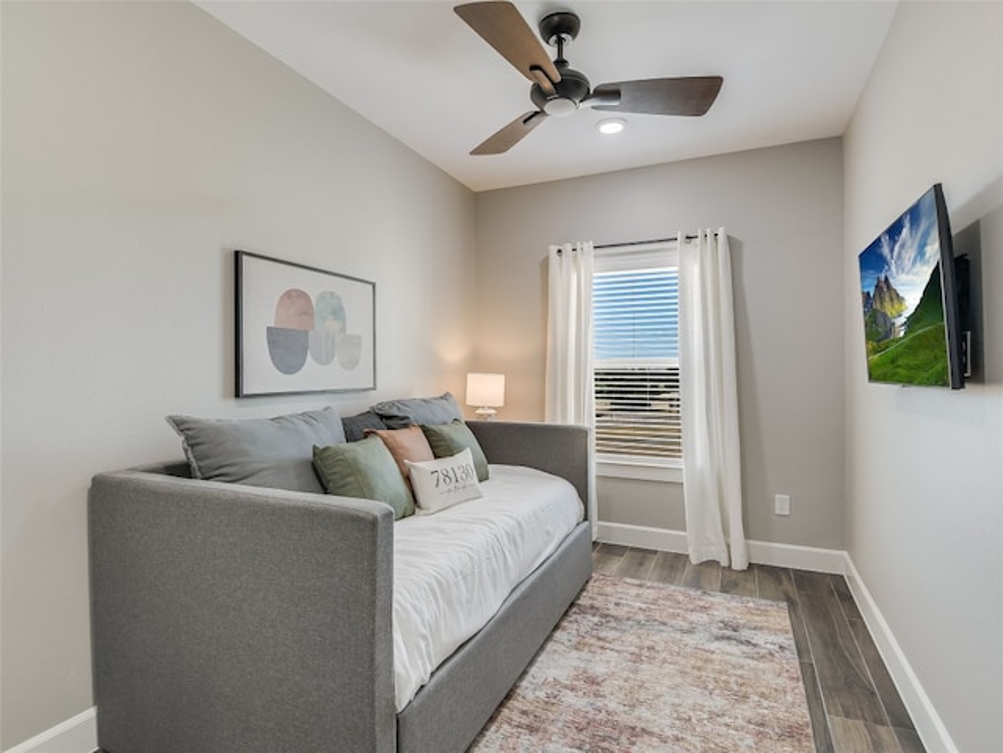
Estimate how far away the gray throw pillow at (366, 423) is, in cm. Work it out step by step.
Edge pixels: (343, 431), (382, 420)
True size ~ 20.4 cm
Size in pixels = sqrt((382 - 343)**2 + (431 - 420)**2) = 41 px
Focal length ~ 530 px
Depth = focal length * true size / size in pixels = 530 * 20.4 / 41 = 263.7 cm
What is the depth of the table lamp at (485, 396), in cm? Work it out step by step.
Edge pixels: (485, 373), (485, 419)
True size ~ 32.7 cm
Size in pixels = 419 - 373 = 46 px
Depth = focal length * true size / size in pixels = 530 * 32.7 / 46 = 376.8 cm
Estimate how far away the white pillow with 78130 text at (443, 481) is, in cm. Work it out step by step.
Edge pixels: (411, 487), (476, 471)
True size ~ 29.3 cm
Size in pixels = sqrt((476 - 411)**2 + (487 - 471)**2) = 67 px
Depth = focal length * true size / size in pixels = 530 * 29.3 / 67 = 231.8 cm
